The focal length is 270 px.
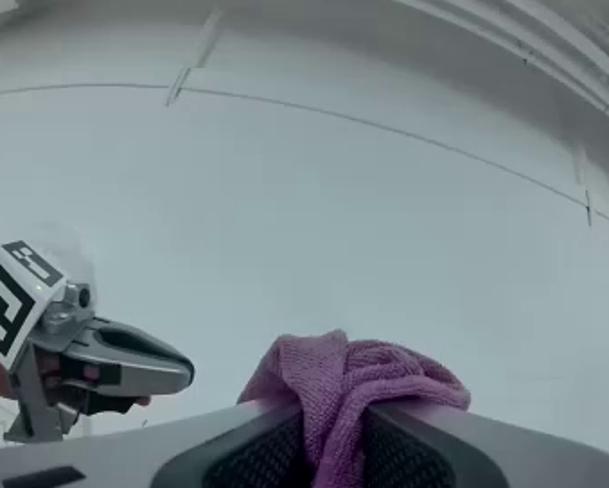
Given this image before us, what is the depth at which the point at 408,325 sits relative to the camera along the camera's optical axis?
98.8 cm

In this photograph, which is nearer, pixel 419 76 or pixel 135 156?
pixel 135 156

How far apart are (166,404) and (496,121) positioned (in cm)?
209.7

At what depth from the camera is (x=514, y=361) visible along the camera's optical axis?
975 millimetres

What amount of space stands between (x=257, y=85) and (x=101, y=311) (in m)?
1.115

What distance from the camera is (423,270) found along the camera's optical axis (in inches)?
40.77

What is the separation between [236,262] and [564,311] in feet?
5.494

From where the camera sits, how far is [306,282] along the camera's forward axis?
0.987 m

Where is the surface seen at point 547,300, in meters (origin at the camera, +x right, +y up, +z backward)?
(1.242, -0.290, -1.052)

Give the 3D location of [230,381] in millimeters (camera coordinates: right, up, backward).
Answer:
(-269, -477, -892)

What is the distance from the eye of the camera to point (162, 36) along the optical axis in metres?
1.157

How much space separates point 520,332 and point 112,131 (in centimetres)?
206.7

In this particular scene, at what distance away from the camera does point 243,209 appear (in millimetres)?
1020

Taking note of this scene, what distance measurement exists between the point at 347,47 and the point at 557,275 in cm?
168.2

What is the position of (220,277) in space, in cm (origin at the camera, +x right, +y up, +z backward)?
(-30.4, -11.7, -96.8)

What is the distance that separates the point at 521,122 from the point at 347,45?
1.161 m

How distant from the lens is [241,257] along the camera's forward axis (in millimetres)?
986

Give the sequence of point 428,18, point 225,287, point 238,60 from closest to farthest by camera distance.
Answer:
point 225,287 < point 238,60 < point 428,18

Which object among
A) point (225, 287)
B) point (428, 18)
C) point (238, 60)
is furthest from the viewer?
point (428, 18)

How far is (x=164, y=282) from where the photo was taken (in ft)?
3.107

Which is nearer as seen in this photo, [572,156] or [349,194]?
[349,194]

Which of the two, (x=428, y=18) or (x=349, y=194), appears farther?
(x=428, y=18)

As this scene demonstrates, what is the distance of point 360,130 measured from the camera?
1129mm
